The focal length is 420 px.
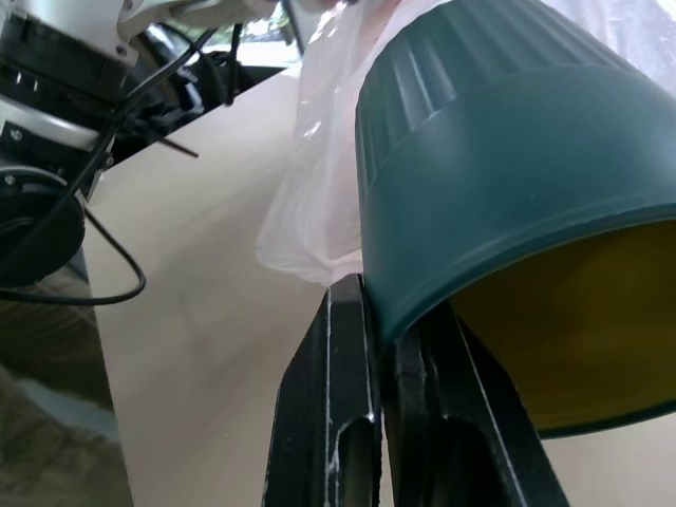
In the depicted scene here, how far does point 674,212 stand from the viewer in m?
0.056

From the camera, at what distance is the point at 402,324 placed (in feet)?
0.211

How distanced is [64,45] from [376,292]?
22.9cm

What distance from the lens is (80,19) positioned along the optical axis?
8.28 inches

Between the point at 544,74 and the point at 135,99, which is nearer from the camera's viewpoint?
the point at 544,74

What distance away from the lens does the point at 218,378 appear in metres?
0.274

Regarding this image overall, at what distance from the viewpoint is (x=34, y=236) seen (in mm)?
222

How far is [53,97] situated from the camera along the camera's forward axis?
21.7 cm

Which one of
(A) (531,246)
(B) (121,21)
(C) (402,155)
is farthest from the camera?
(B) (121,21)

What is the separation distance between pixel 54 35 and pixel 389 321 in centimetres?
23.8

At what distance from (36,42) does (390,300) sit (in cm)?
23.7

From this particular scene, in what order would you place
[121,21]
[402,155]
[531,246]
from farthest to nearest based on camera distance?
[121,21], [402,155], [531,246]

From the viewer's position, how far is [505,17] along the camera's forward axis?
0.301ft

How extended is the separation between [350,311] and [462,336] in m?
0.019

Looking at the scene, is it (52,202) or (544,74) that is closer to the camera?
(544,74)

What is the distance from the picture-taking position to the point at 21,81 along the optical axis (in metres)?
0.209

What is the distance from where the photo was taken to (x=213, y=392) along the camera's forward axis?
0.267 m

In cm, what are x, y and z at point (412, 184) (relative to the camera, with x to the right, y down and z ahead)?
(1.4, -1.2, 7.4)

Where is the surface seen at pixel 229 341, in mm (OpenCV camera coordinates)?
(-72, 62, 293)

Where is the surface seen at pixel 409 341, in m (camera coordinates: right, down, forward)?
(0.012, 0.014, 0.065)

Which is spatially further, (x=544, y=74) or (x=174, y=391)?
(x=174, y=391)

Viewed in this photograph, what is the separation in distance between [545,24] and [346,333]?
0.078 metres
